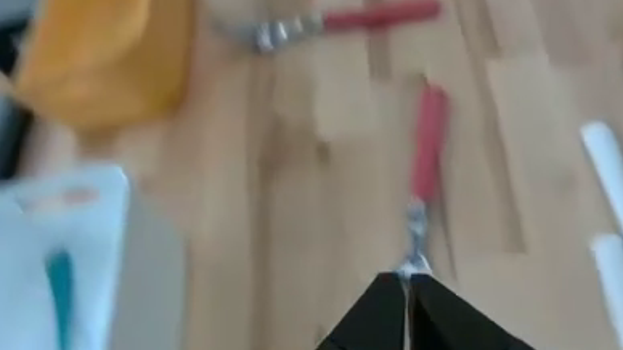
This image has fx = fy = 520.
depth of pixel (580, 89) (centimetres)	34.0
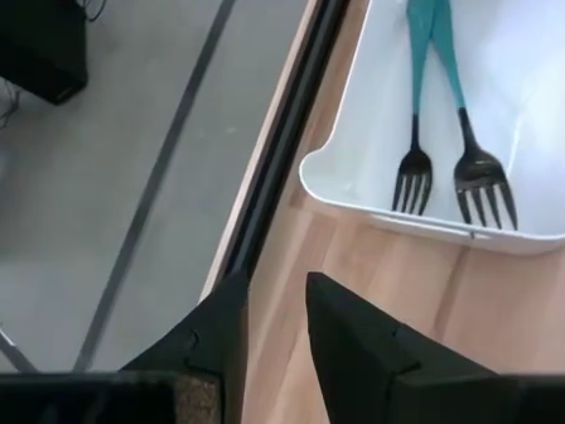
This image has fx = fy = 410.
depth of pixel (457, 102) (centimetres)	26.6
